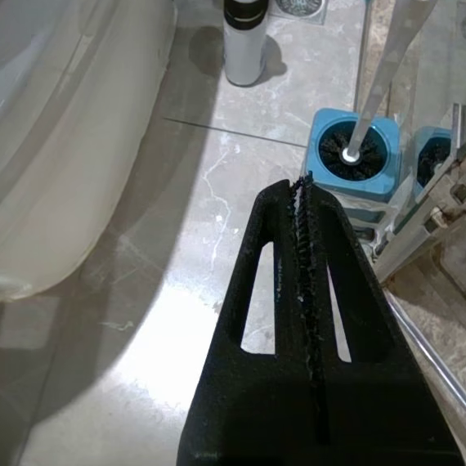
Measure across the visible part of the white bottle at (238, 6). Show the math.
True size: about 6.0 cm
Edge pixels: (223, 6), (267, 8)
Apparent size = sqrt((267 - 223)^2 + (8 - 6)^2) = 44 px
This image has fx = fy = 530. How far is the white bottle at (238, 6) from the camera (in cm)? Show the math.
Depth = focal length * true size / apparent size = 530 * 6.0 / 44 = 72.3 cm
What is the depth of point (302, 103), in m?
0.861
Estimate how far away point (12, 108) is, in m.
0.378
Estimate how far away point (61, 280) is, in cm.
72.1
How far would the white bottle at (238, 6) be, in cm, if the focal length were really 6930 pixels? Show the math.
Depth = focal length * true size / apparent size = 6930 * 6.0 / 44 = 945.0 cm
